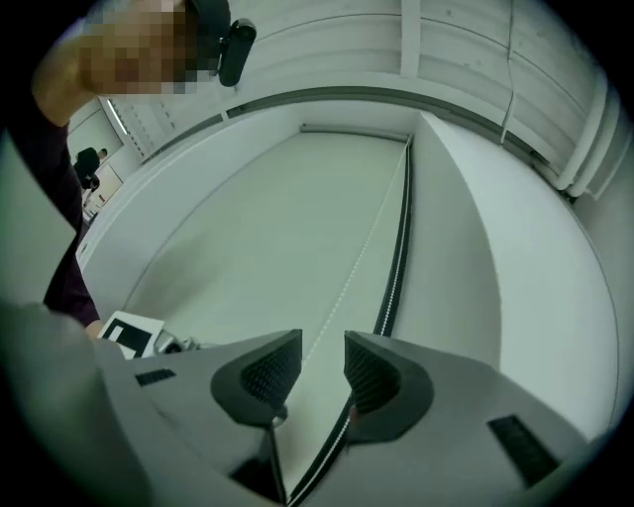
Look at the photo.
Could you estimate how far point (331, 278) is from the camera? It's 30.7 cm away.
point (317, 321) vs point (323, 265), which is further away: My answer is point (323, 265).
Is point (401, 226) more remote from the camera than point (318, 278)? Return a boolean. True
